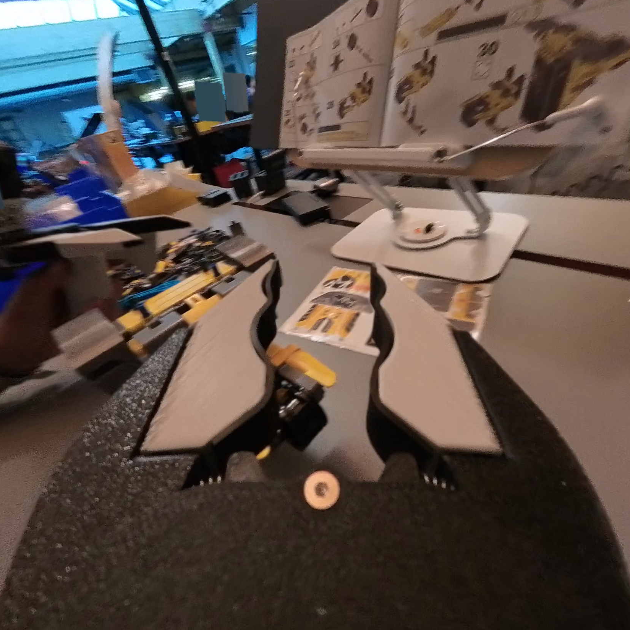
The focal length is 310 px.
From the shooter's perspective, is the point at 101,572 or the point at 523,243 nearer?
the point at 101,572

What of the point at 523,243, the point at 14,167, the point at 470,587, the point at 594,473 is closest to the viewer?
the point at 470,587

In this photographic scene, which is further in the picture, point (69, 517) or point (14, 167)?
point (14, 167)

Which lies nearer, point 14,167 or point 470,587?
point 470,587

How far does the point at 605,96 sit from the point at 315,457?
0.29 metres

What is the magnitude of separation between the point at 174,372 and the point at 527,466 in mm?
81

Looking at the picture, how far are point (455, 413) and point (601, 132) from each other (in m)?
0.21

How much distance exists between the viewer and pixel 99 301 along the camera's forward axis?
29.5 cm

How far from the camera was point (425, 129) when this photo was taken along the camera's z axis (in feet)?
0.79

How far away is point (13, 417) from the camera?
0.34 metres

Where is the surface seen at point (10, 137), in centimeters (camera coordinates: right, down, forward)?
(-436.4, -258.8, 448.3)

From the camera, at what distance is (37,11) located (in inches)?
170.65

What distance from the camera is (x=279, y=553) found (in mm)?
48

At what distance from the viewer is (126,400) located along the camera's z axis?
0.247ft

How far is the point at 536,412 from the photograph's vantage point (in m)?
0.07

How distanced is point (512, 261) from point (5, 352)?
0.52 metres

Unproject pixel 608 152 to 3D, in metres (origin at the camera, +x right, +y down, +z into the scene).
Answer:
(2.209, -1.225, 2.120)

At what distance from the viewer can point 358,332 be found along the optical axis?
1.009ft

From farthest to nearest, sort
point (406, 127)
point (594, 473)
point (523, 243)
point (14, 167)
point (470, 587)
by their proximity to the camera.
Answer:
point (523, 243) > point (14, 167) > point (406, 127) > point (594, 473) > point (470, 587)

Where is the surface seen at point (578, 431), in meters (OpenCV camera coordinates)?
(0.165, 0.072, 0.190)

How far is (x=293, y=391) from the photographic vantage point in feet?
0.60

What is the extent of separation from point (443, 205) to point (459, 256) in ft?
0.55

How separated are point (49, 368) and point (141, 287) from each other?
158mm
